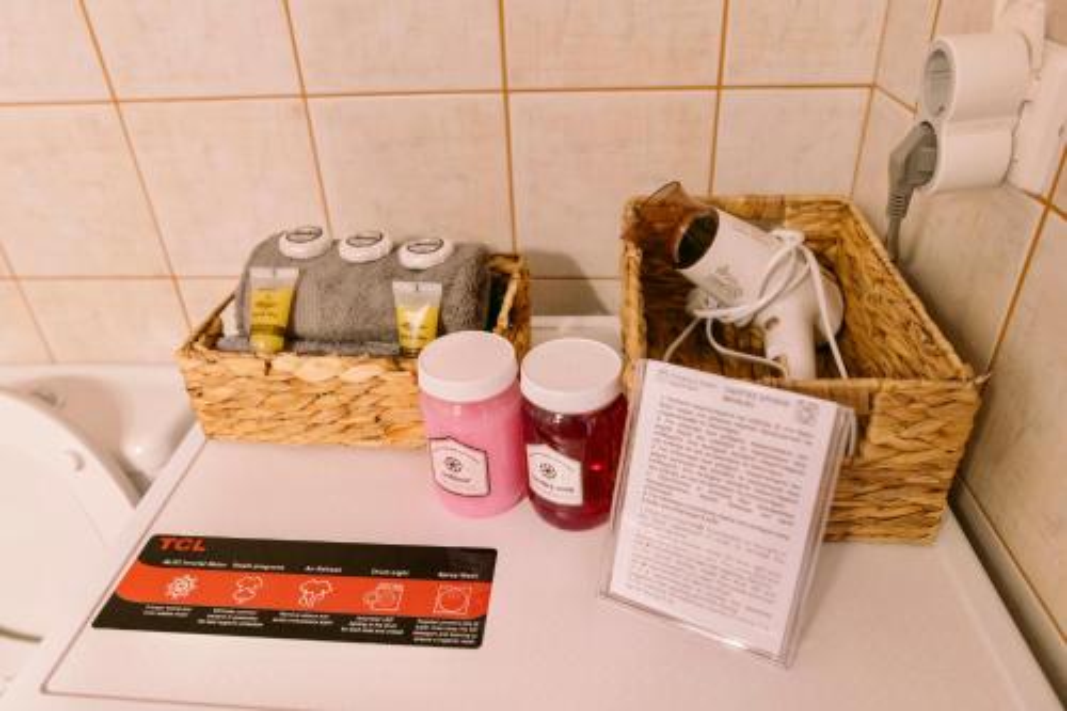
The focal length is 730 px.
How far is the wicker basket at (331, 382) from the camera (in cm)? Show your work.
Endpoints: (185, 391), (530, 336)
Real size ≈ 31.4 cm
Size in the image = √((530 − 185)² + (391 − 336)²) = 349 px
Distance = focal length × real size ÷ size in the image = 730 × 31.4 ÷ 349 = 65.7 cm
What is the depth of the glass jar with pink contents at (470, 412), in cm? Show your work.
Endpoints: (464, 330), (477, 517)
Real size ≈ 14.8 cm
Size in the image = √((477 − 464)² + (517 − 330)²) = 187 px
Distance = focal length × real size ÷ size in the image = 730 × 14.8 ÷ 187 = 57.8 cm
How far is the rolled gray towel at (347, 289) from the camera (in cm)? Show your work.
Endpoints: (238, 291), (488, 300)
Real size ≈ 23.1 cm
Size in the image = √((488 − 238)² + (300 − 291)²) = 250 px
Distance = focal length × real size ÷ size in the image = 730 × 23.1 ÷ 250 = 67.5 cm
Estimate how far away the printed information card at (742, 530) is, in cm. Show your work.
Endpoints: (754, 383), (691, 631)
Real size ≈ 17.0 cm
Size in the image = √((754 − 691)² + (631 − 383)²) = 256 px
Distance = focal length × real size ÷ size in the image = 730 × 17.0 ÷ 256 = 48.5 cm
